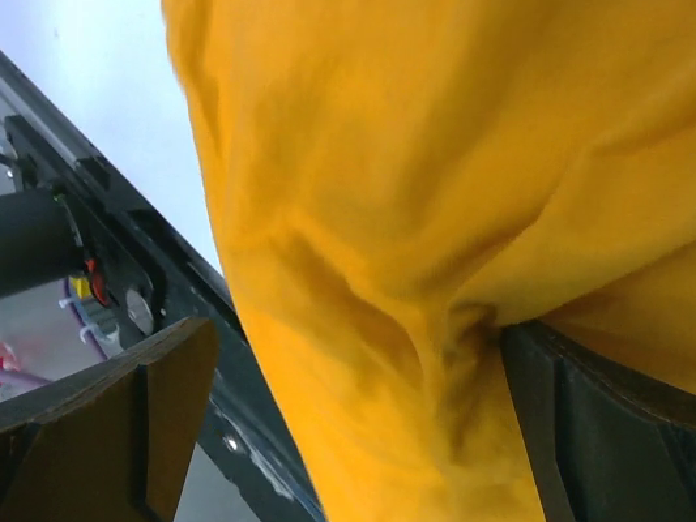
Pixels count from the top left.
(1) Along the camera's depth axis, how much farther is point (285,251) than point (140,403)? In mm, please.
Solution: around 61 millimetres
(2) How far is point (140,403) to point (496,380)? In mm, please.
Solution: around 93 millimetres
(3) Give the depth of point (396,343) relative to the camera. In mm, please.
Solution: around 155 millimetres
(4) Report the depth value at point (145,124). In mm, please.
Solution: around 262 millimetres
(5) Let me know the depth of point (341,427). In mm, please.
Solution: around 174 millimetres
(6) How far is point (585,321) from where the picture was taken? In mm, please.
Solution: around 126 millimetres
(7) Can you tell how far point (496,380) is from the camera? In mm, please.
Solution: around 144 millimetres
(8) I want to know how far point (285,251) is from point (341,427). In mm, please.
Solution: around 63 millimetres
